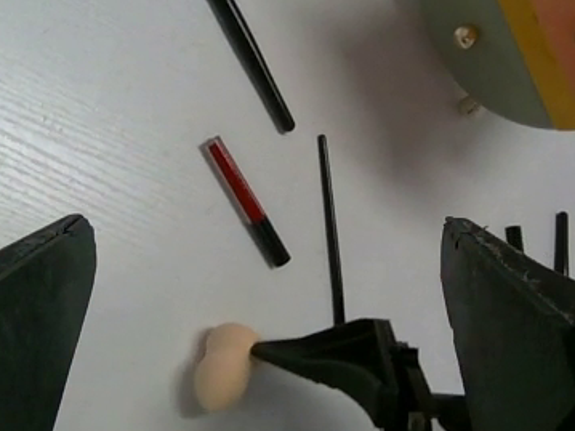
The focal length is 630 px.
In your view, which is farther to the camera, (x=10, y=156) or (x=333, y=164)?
(x=333, y=164)

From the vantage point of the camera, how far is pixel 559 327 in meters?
0.085

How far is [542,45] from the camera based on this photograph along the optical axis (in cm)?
49.9

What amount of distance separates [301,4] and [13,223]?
0.282m

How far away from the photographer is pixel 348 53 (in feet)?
1.728

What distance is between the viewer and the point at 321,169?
0.496 m

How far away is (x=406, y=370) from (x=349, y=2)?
12.64 inches

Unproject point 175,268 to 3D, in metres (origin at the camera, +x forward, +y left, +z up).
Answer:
(0.410, 0.072, -0.033)

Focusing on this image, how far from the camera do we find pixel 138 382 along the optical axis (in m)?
0.390

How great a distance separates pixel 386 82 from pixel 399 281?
0.572 feet

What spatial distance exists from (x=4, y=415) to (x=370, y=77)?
475mm

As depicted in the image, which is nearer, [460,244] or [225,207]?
[460,244]

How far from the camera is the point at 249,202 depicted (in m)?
0.438

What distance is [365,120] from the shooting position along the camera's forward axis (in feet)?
1.749

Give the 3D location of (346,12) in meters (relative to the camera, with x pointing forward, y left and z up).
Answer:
(0.529, -0.051, 0.175)

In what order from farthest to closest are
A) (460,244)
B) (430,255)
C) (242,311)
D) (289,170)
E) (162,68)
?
(430,255) → (289,170) → (242,311) → (162,68) → (460,244)

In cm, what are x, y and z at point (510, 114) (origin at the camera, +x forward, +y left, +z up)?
(56.8, -20.4, 9.2)

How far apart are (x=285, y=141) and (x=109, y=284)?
0.172 meters

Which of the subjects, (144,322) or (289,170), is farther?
(289,170)

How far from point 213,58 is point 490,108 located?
0.279 meters

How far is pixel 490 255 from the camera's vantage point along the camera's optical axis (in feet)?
0.378

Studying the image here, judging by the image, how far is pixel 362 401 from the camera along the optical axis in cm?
33.6

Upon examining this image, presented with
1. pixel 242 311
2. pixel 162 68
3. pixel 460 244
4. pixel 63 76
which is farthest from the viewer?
pixel 242 311
